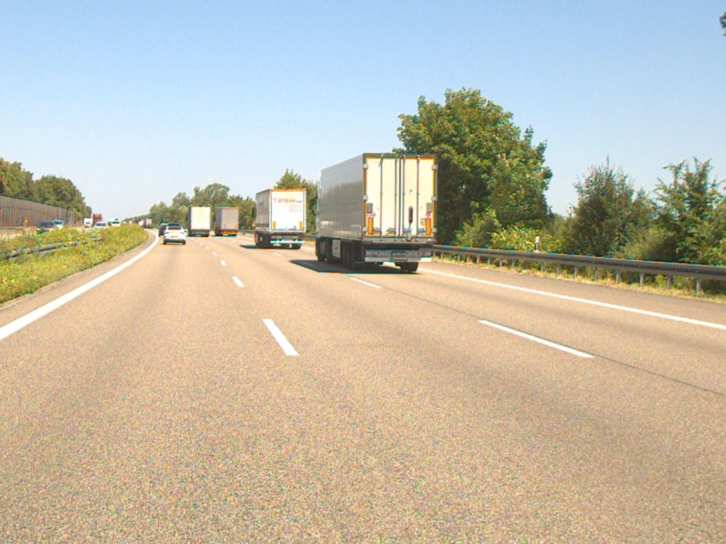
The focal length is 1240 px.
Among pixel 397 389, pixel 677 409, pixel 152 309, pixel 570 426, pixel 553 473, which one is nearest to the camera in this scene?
pixel 553 473

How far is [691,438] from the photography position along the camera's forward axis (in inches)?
370

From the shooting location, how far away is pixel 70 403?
10.5 meters

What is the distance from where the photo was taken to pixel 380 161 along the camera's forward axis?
4191 centimetres

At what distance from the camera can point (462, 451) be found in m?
8.74

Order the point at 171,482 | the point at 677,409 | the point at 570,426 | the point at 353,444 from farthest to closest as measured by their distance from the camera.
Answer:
the point at 677,409 > the point at 570,426 > the point at 353,444 > the point at 171,482

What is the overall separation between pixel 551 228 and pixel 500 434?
45.7 meters

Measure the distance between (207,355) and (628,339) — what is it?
252 inches

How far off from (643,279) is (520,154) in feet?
115

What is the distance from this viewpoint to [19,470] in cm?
765

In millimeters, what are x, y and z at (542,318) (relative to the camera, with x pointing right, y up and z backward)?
(3022, -749, -21288)

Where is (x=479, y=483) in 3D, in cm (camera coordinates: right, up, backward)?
(69, -122, -761)

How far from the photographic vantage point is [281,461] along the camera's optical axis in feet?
26.5

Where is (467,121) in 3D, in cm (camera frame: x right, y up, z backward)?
(597, 829, -7169)

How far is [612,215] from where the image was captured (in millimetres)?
46092

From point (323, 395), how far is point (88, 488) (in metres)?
4.41

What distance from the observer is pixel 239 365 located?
13686 mm

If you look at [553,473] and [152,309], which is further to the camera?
[152,309]

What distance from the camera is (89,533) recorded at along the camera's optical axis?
20.2 feet

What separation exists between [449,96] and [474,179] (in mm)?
5291

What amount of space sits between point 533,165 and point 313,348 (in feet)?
148

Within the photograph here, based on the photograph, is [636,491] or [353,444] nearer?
[636,491]

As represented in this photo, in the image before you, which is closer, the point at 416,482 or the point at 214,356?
the point at 416,482
